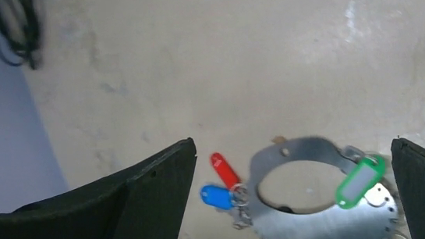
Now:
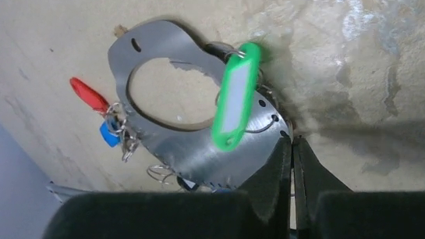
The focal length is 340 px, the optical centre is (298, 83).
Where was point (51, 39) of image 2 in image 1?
[207, 117]
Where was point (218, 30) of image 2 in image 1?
[378, 137]
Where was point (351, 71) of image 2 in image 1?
out of view
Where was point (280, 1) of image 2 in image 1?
out of view
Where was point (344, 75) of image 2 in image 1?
out of view
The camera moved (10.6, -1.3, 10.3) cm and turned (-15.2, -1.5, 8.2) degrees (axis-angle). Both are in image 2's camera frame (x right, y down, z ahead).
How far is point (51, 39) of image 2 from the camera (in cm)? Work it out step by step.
In image 1: (207, 117)
Lens distortion: small
Corrected for the turn = (207, 117) rotated by (15.2, 1.5, -8.2) degrees = (215, 39)
Disparity in x = 215 - 51 = 164 px
Pixels from centre = 215 - 298 = -83 px
Depth = (focal length * move right - pixels from centre * move ahead) / disparity = (340 * 10.6 - (-83) * 10.3) / 164 = (3604 - (-854.9)) / 164 = 4458.9 / 164 = 27.2 cm
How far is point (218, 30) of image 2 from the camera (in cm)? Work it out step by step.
In image 1: (378, 137)
Lens distortion: small
Corrected for the turn = (378, 137) rotated by (15.2, 1.5, -8.2) degrees = (388, 34)
Disparity in x = 388 - 218 = 170 px
Pixels from centre = 388 - 298 = 90 px
Depth = (focal length * move right - pixels from centre * move ahead) / disparity = (340 * 10.6 - 90 * 10.3) / 170 = (3604 - 927) / 170 = 2677 / 170 = 15.7 cm
